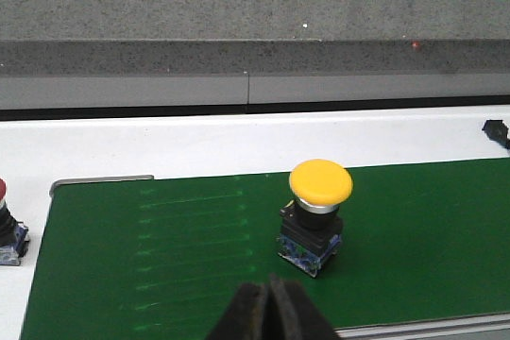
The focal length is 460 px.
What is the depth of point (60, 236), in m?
0.335
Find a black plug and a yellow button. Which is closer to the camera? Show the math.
Black plug: pixel (494, 127), depth ≈ 56.1 cm
Yellow button: pixel (319, 181), depth ≈ 28.7 cm
Compare the depths: 28.7 < 56.1
Closer to the camera: yellow button
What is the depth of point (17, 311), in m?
0.368
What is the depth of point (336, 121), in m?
0.565
